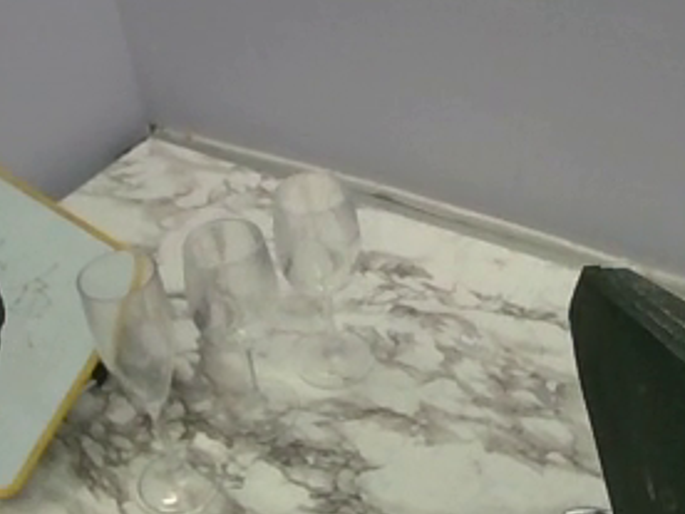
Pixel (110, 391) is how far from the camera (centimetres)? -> 85.9
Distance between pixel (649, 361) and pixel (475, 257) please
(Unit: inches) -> 32.9
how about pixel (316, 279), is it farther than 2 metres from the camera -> No.
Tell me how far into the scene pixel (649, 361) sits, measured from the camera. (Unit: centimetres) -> 11.9
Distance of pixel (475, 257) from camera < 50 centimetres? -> No.
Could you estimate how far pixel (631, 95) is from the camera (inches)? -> 32.5
